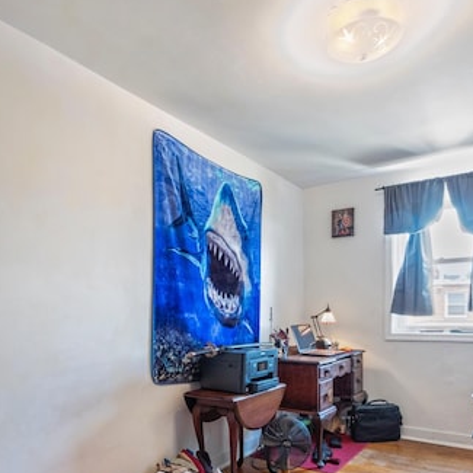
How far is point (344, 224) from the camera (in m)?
4.184
